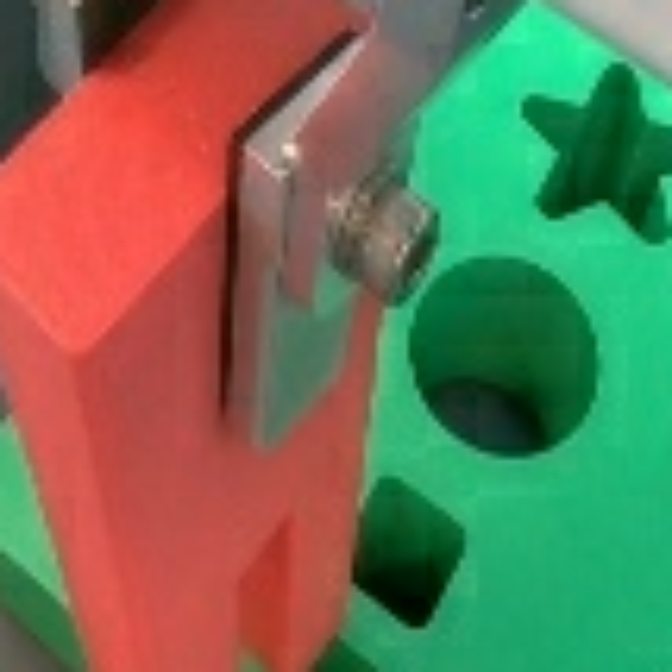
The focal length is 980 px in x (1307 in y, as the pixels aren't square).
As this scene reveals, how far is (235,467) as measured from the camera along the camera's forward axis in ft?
0.54

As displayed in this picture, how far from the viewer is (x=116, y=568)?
152 millimetres

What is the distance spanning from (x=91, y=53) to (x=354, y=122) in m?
0.04

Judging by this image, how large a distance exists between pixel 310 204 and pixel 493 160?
20.8 centimetres

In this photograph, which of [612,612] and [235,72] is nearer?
[235,72]

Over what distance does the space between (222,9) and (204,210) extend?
25mm

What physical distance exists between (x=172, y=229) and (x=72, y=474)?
1.34 inches

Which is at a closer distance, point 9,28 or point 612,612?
point 612,612

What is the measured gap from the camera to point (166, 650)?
0.578 ft

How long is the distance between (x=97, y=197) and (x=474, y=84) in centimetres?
22.9

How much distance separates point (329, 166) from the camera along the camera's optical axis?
125mm

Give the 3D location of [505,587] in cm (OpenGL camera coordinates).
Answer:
(4.3, -4.9, -26.1)

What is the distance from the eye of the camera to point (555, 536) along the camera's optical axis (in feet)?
0.88

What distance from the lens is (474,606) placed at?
0.847 ft

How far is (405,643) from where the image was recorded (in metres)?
0.25

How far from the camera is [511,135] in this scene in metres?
0.33

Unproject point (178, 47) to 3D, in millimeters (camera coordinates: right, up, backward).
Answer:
(-22, 30, -137)

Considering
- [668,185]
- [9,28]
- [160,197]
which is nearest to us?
[160,197]

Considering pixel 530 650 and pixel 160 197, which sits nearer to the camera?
pixel 160 197

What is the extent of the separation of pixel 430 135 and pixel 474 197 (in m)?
0.02

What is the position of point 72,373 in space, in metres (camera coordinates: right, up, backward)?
(-0.033, -0.003, -0.121)

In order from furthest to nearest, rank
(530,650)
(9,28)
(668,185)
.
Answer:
(9,28) > (668,185) > (530,650)

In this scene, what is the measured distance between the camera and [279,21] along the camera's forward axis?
0.14 m
